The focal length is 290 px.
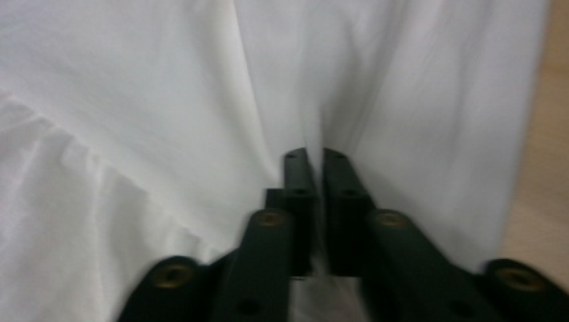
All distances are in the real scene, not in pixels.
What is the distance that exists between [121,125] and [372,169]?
0.448 ft

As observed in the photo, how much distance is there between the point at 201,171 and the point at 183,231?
0.03 meters

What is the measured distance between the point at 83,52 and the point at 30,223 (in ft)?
0.34

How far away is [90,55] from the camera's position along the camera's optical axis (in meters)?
0.18

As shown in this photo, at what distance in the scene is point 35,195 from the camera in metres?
0.16

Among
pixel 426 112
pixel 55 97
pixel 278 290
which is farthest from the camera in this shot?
pixel 55 97

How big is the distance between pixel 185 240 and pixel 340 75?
10.3 cm

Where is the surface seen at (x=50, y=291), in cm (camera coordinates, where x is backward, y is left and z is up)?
(-14.1, 11.4, -6.4)

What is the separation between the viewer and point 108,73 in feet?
0.57

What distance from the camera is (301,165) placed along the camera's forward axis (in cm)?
8.7

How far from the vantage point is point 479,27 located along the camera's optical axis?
12.8 centimetres

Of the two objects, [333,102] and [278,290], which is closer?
[278,290]

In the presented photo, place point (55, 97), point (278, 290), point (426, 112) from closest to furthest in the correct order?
point (278, 290) → point (426, 112) → point (55, 97)

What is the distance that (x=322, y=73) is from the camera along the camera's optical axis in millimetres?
135

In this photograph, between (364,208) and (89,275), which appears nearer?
(364,208)

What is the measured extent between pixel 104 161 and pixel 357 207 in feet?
0.49

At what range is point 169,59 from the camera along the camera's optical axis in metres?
0.17

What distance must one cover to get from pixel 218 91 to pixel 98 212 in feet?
0.28

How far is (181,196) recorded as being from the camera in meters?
0.14

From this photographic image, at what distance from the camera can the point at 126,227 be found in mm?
138

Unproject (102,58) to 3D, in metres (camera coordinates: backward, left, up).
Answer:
(-0.178, 0.111, 0.063)

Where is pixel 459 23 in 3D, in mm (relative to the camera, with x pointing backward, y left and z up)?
(-130, -79, 62)

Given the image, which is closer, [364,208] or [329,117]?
[364,208]
